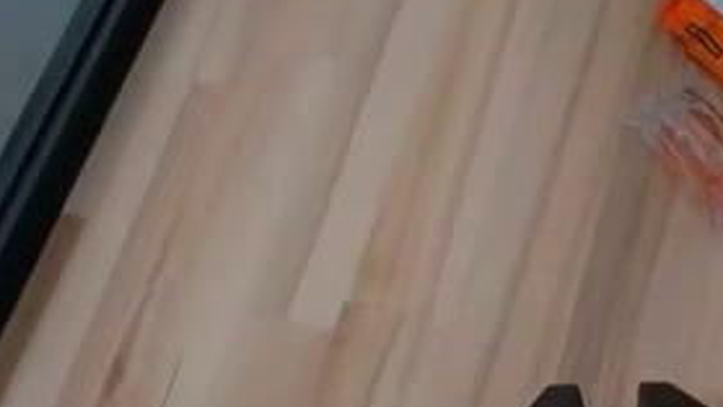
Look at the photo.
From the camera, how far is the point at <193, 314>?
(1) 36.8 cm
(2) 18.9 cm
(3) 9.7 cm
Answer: (1) 36.8 cm
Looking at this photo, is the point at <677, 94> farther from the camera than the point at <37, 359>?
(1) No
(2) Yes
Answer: (1) No
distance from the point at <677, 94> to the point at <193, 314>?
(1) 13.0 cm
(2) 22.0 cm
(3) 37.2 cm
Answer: (2) 22.0 cm
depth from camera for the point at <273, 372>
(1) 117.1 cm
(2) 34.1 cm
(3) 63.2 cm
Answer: (2) 34.1 cm
